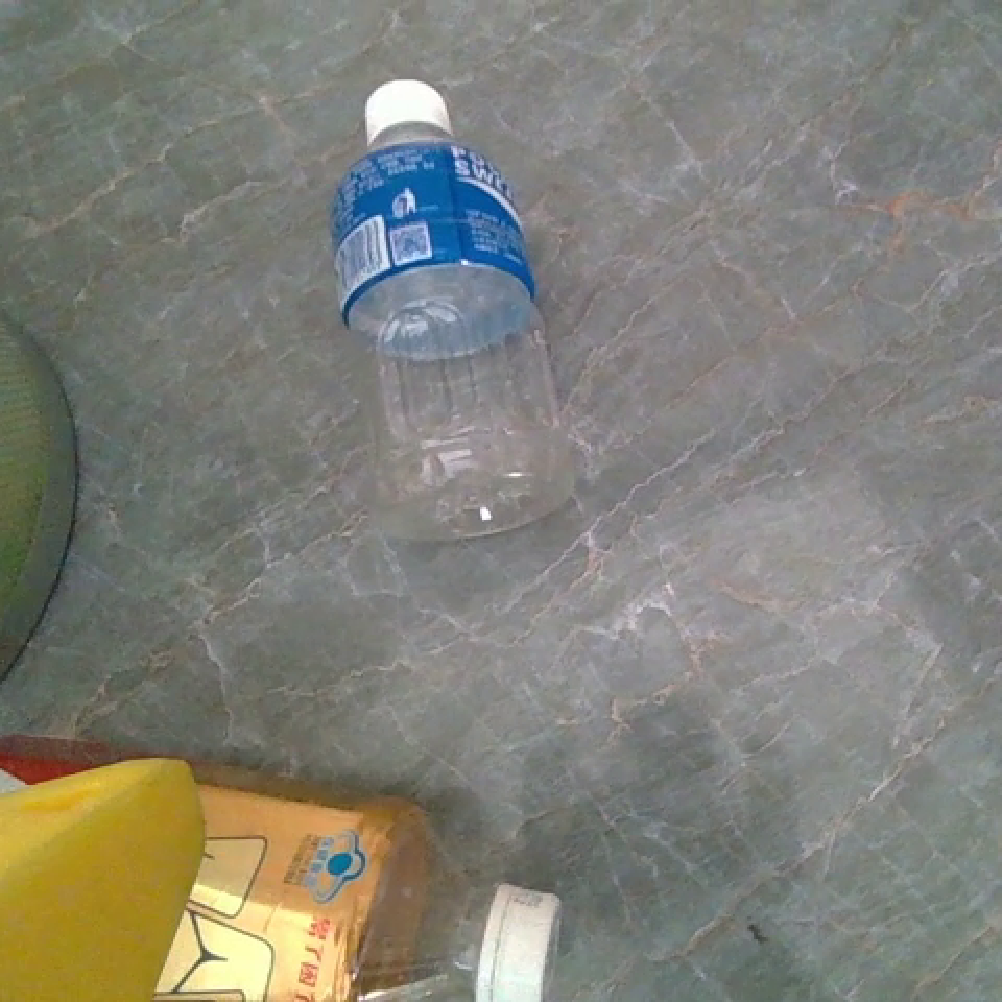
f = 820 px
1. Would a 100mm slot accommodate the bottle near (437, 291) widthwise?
yes
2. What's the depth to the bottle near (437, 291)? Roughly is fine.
around 244mm
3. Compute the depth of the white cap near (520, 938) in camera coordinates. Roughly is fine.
around 207mm
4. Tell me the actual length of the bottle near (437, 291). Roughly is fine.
around 164mm
